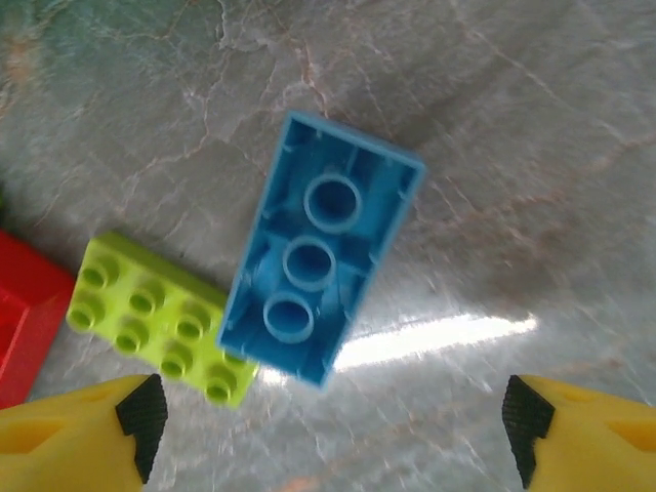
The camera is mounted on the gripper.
Q: Find the gripper displacement, left-right and up-down in the camera view, that aligns it with the blue brick seen at <340, 190>.
A: right 0.1 inches, up 1.7 inches
Q: If I want the fingers aimed exactly at the red lego, how do I shift them without going forward?
A: left 3.6 inches, up 0.3 inches
Q: What's the approach distance from the fingertips to the red lego?
A: 1.3 inches
Q: Does the end effector need a leftward or rightward shift to align with the lime-green eight-stud brick seen at <158, 315>?
A: left
